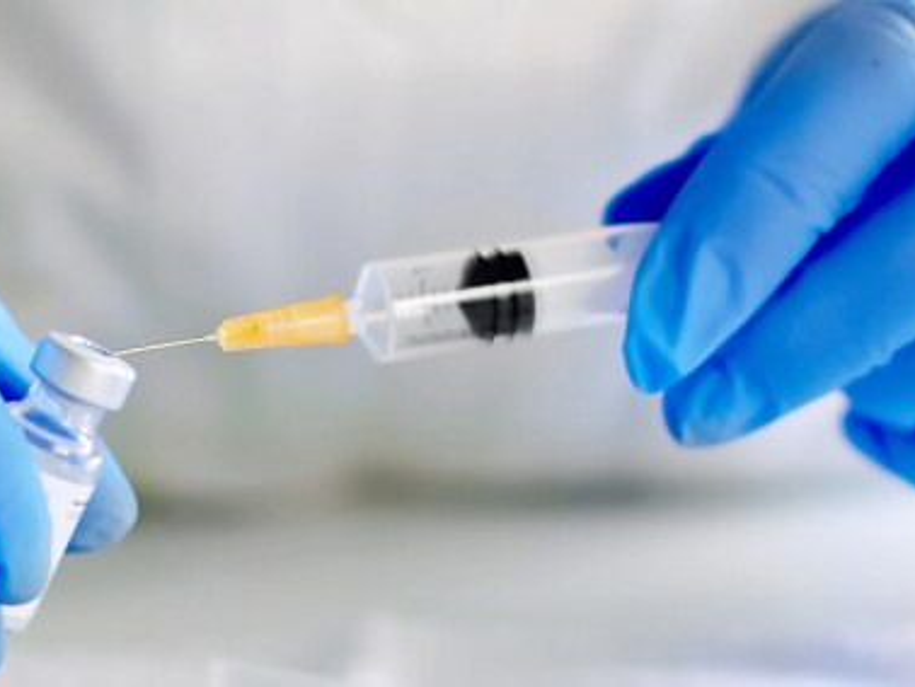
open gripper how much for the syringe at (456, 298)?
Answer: Approximately 12 mm.
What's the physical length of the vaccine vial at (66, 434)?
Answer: Approximately 33 mm.
